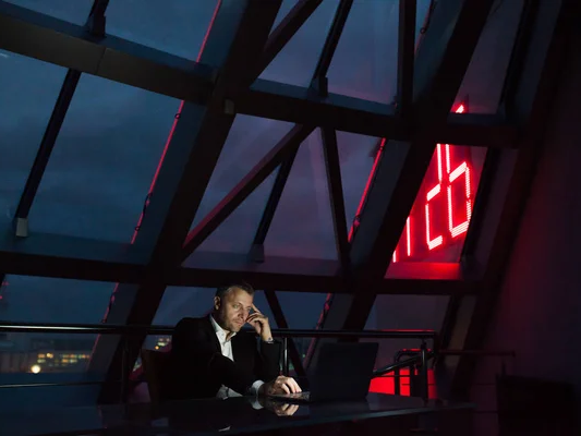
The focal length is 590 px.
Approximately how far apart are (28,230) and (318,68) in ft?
11.5

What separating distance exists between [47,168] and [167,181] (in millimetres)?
1194

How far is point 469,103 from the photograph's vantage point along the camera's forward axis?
785 cm

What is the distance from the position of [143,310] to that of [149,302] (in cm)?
13

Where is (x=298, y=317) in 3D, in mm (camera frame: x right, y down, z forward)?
(106, 1388, 8278)

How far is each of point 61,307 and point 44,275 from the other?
0.86 metres

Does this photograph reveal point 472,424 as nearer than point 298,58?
No

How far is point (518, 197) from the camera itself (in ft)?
25.1

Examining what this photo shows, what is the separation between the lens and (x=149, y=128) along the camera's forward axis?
6.06 metres

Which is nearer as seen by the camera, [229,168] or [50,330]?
[50,330]

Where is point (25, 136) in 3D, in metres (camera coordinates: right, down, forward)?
(-2.54, -0.78, 5.64)

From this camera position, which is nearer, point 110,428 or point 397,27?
point 110,428

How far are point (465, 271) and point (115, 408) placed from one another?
22.6ft

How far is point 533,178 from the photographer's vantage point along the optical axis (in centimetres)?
755

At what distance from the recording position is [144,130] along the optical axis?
6.06m

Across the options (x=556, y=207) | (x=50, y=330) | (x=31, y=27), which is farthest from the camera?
(x=556, y=207)

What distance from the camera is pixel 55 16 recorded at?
16.4ft

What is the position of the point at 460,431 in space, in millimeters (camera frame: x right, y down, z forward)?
(906, 1136, 3192)

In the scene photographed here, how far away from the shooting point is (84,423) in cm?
172

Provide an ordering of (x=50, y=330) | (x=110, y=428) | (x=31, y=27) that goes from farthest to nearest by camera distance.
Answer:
(x=31, y=27)
(x=50, y=330)
(x=110, y=428)

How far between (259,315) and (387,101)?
15.0 ft

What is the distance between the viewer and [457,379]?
8.42 m

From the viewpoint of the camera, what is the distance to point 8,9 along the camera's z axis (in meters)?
4.43
